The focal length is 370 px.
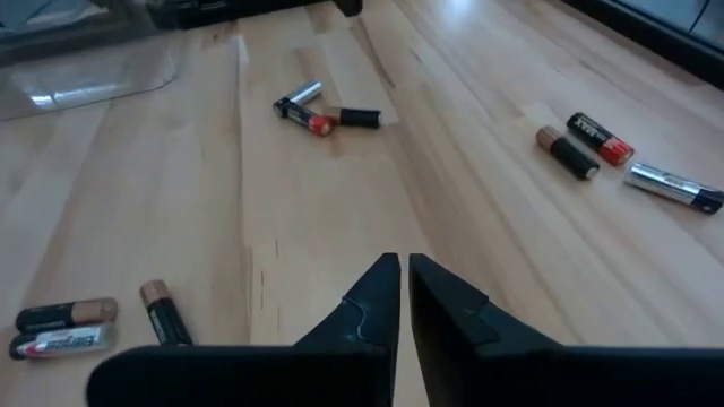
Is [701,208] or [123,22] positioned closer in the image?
[701,208]

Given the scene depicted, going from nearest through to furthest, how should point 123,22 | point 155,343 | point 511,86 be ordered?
point 155,343 → point 511,86 → point 123,22

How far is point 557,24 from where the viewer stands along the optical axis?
0.40 meters

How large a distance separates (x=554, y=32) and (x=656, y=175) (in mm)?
229

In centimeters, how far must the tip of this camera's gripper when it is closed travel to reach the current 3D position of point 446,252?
11.5

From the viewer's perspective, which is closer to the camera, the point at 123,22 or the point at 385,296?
the point at 385,296

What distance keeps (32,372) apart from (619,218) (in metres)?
0.34

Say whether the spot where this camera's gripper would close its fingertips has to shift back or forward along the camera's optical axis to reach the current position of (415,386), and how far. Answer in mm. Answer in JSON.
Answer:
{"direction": "forward", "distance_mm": 61}

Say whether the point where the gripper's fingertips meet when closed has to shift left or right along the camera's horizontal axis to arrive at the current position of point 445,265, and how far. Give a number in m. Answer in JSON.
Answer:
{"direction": "right", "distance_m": 0.036}

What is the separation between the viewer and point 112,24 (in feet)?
1.56

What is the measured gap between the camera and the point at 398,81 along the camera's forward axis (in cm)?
35.0

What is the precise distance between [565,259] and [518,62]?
0.734 feet

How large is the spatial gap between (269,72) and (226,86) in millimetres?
46

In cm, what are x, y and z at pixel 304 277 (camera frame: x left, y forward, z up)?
(3.5, 21.6, -4.2)

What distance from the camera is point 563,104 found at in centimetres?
30.1

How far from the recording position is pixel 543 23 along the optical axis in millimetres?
401

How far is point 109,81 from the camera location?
411 millimetres

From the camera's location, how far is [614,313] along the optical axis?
18.3 cm

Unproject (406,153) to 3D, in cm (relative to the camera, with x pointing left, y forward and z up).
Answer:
(-3.2, 28.0, 4.0)

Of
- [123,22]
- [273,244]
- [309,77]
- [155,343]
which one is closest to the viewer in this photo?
[155,343]

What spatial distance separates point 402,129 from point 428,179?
61 millimetres

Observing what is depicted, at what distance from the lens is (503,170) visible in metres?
0.26

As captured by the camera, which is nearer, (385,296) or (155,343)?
(385,296)

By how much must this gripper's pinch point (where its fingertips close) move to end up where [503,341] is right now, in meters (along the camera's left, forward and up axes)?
(-0.012, -0.051, -0.003)

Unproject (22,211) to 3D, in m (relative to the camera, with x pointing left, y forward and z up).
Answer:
(0.265, 0.282, -0.005)

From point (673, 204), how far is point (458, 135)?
0.470 ft

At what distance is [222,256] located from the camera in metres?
0.23
